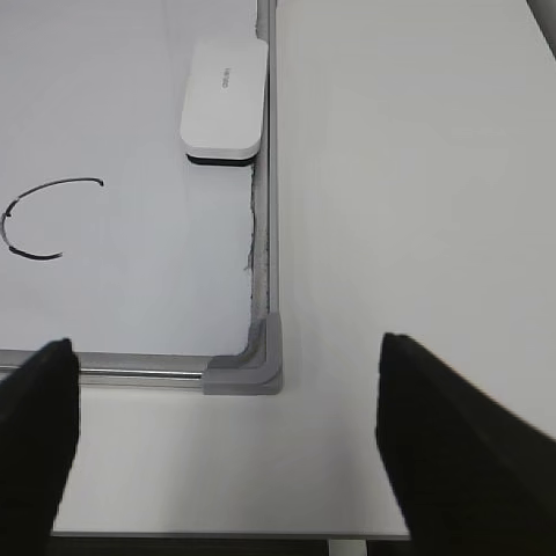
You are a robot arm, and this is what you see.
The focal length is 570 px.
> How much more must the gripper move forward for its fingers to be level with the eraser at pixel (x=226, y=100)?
Roughly 0.360 m.
